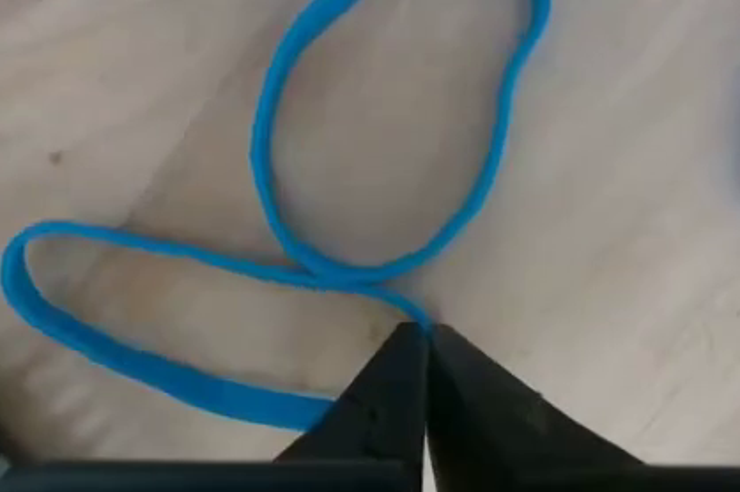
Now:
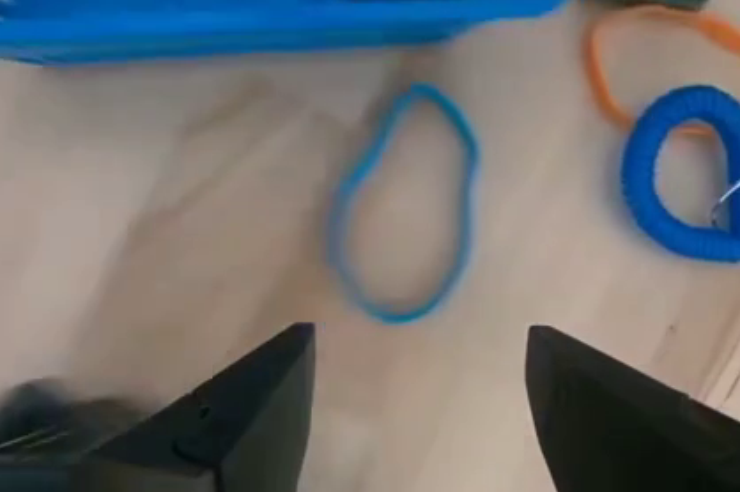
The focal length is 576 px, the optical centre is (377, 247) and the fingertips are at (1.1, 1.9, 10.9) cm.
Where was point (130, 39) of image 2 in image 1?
out of view
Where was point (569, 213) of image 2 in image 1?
[681, 151]
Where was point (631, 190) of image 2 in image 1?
out of view
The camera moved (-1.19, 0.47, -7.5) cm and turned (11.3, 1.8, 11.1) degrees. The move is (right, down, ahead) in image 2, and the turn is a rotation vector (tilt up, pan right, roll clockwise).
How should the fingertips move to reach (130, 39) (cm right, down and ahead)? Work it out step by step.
Same point in image 1: out of view, so can't triangulate
Estimated depth ≈ 12.5 cm
Right of the camera = (x − centre x) × depth / focal length = (130 − 377) × 12.5 / 576 = -5.4 cm
Down from the camera = (y − centre y) × depth / focal length = (39 − 247) × 12.5 / 576 = -4.5 cm
From the fingertips = (right, down, depth) − fingertips = (-5.4, -4.5, 12.5) − (1.1, 1.9, 10.9) = (-6.5, -6.4, 1.6) cm
Between the fingers? no
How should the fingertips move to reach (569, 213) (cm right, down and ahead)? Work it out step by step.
Same point in image 1: (681, 151)
Lens distortion: small
Without the rotation = (681, 151) rotated by (-11.3, -1.8, -11.1) degrees = (639, 213)
Disparity in x = 639 − 569 = 70 px
Pixels from centre = 639 − 377 = 262 px
Depth = (focal length × move right − pixels from centre × move ahead) / disparity = (576 × (-1.19) − 262 × (-7.5)) / 70 = (-685.44 − (-1965)) / 70 = 1279.56 / 70 = 18.3 cm
Right of the camera = (x − centre x) × depth / focal length = (569 − 377) × 18.3 / 576 = 6.1 cm
Down from the camera = (y − centre y) × depth / focal length = (213 − 247) × 18.3 / 576 = -1.1 cm
From the fingertips = (right, down, depth) − fingertips = (6.1, -1.1, 18.3) − (1.1, 1.9, 10.9) = (5.0, -3.0, 7.4) cm
Between the fingers? no
